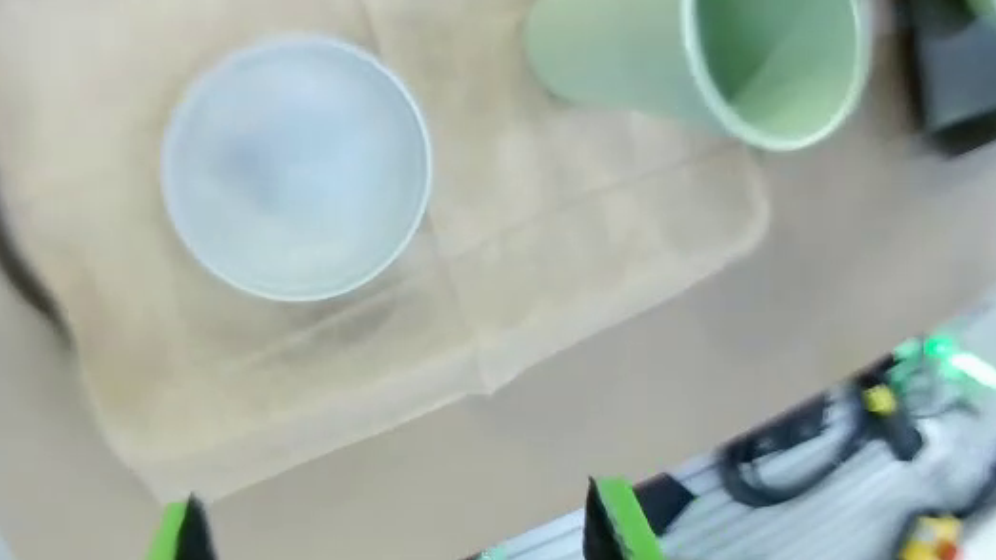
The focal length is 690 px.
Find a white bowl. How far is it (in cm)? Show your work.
Pixel: (298, 145)
Edges: (297, 37), (297, 300)
Size in the image = 300 - 37 = 263 px
Physical size ≈ 12.5 cm
Distance = focal length * physical size / size in the image = 690 * 12.5 / 263 = 32.8 cm
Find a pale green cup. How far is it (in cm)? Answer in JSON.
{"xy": [734, 27], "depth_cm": 26.1}
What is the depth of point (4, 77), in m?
0.275
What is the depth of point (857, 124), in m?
0.424
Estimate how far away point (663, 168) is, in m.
0.375
